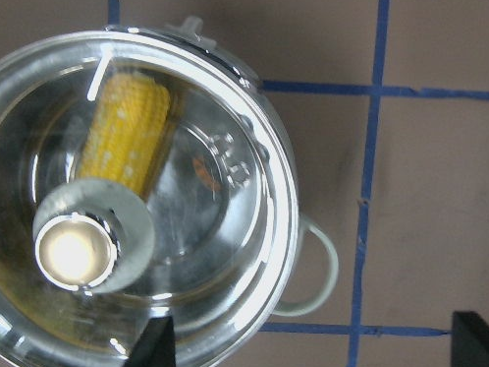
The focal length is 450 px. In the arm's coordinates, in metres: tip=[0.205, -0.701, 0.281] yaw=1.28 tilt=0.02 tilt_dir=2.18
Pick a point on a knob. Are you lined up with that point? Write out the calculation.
Knob: at (72, 252)
Spot straight below the gripper: (292, 232)
Gap right in the picture ≈ -0.115 m
Gap up in the picture ≈ 0.008 m (as if seen from straight overhead; perspective puts the point's pixel below the landing spot)
Picture right, in the arm's axes = (cos(yaw), sin(yaw)) = (cos(1.28), sin(1.28)) = (0.287, 0.958)
Picture up, in the arm's axes = (-sin(yaw), cos(yaw)) = (-0.958, 0.287)
Move = gap right * picture right + gap up * picture up = -0.115 * (0.287, 0.958) + 0.008 * (-0.958, 0.287) = (-0.041, -0.108) m
Goal = tip + move = (0.205, -0.701) + (-0.041, -0.108) = (0.164, -0.809) m
Length of the move = sqrt((-0.041)^2 + (-0.108)^2) = 0.116 m
Lined up (within 0.02 m)? 0.116 >= 0.02, so no
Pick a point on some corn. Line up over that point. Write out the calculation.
Corn: at (122, 134)
Spot straight below the gripper: (292, 232)
Gap right in the picture ≈ -0.118 m
Gap up in the picture ≈ 0.066 m
Picture right, in the arm's axes = (cos(yaw), sin(yaw)) = (cos(1.28), sin(1.28)) = (0.287, 0.958)
Picture up, in the arm's axes = (-sin(yaw), cos(yaw)) = (-0.958, 0.287)
Move = gap right * picture right + gap up * picture up = -0.118 * (0.287, 0.958) + 0.066 * (-0.958, 0.287) = (-0.097, -0.094) m
Goal = tip + move = (0.205, -0.701) + (-0.097, -0.094) = (0.108, -0.795) m
Length of the move = sqrt((-0.097)^2 + (-0.094)^2) = 0.135 m
Lined up already (within 0.02 m)? 0.135 >= 0.02, so no
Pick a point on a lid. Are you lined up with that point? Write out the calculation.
Lid: at (216, 218)
Spot straight below the gripper: (292, 232)
Gap right in the picture ≈ -0.061 m
Gap up in the picture ≈ -0.009 m (as if seen from straight overhead; perspective puts the point's pixel above the landing spot)
Picture right, in the arm's axes = (cos(yaw), sin(yaw)) = (cos(1.28), sin(1.28)) = (0.287, 0.958)
Picture up, in the arm's axes = (-sin(yaw), cos(yaw)) = (-0.958, 0.287)
Move = gap right * picture right + gap up * picture up = -0.061 * (0.287, 0.958) + (-0.009) * (-0.958, 0.287) = (-0.009, -0.061) m
Goal = tip + move = (0.205, -0.701) + (-0.009, -0.061) = (0.196, -0.762) m
Length of the move = sqrt((-0.009)^2 + (-0.061)^2) = 0.062 m
Lined up (within 0.02 m)? 0.062 >= 0.02, so no
